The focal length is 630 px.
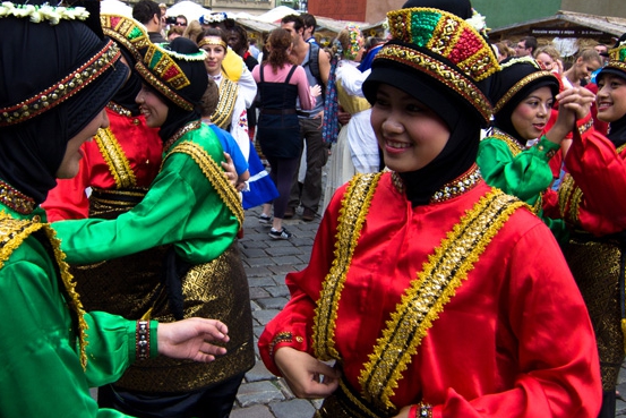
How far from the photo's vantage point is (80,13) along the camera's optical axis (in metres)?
1.44

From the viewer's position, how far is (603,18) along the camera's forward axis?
1927cm

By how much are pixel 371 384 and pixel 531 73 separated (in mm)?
2030

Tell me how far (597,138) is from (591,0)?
22.6 metres

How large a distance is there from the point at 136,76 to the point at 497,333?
6.04 feet

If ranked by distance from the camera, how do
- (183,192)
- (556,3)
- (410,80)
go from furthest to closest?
(556,3)
(183,192)
(410,80)

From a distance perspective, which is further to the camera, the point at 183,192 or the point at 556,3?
the point at 556,3

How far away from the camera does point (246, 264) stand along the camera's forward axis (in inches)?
255

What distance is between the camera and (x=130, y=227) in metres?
2.43

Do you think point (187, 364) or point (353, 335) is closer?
point (353, 335)

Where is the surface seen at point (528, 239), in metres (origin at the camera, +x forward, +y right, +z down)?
(1.73, 0.56, 0.08)

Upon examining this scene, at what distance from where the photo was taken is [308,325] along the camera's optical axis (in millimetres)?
2062

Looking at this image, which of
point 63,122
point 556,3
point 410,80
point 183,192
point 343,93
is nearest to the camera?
point 63,122

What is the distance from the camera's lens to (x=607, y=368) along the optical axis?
3.13 metres

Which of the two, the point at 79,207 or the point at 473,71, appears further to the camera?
the point at 79,207

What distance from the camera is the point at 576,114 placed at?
281 cm

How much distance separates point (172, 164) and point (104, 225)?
15.6 inches

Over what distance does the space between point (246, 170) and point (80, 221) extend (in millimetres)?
1099

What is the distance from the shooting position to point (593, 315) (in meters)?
3.23

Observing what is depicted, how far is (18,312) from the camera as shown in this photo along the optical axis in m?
1.20

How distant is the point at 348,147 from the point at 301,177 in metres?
2.50

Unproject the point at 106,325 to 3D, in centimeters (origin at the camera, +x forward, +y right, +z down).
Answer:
(188, -63, 36)

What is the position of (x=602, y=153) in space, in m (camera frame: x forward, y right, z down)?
(2.90, 1.25, -0.25)
